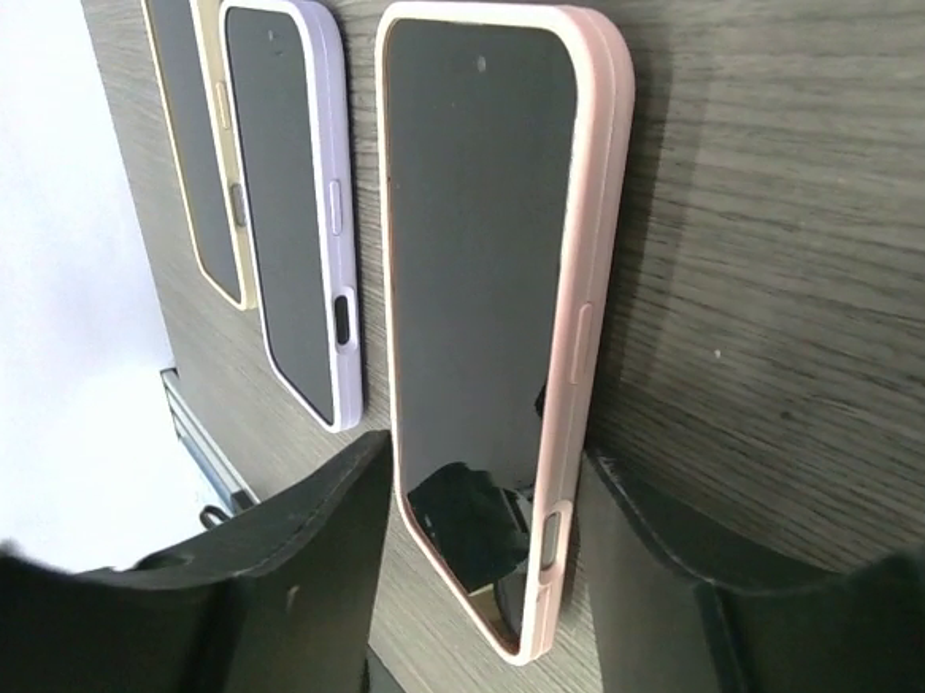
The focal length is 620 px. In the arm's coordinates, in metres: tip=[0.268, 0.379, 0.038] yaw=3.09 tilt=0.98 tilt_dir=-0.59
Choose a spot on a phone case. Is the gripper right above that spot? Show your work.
Phone case: at (595, 46)
Going straight down, the gripper lands at: (502, 446)
Gap right in the image ~ 0.023 m
Gap up in the image ~ 0.086 m
Image right, in the arm's axes = (cos(yaw), sin(yaw)) = (cos(3.09), sin(3.09)) = (-0.999, 0.052)
Image up, in the arm's axes = (-sin(yaw), cos(yaw)) = (-0.052, -0.999)
Move = gap right * image right + gap up * image up = 0.023 * (-0.999, 0.052) + 0.086 * (-0.052, -0.999) = (-0.027, -0.085) m
Goal = tip + move = (0.268, 0.379) + (-0.027, -0.085) = (0.241, 0.294) m
Distance to move = sqrt((-0.027)**2 + (-0.085)**2) = 0.089 m
Lined up (within 0.02 m)? 0.089 >= 0.02, so no
